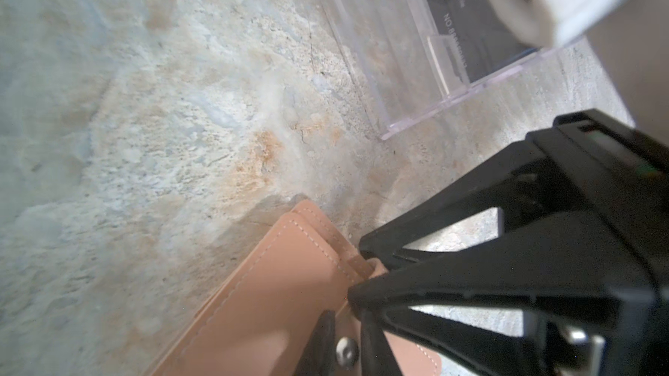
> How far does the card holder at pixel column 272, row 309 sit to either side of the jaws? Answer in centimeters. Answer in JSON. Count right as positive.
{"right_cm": -2.7}
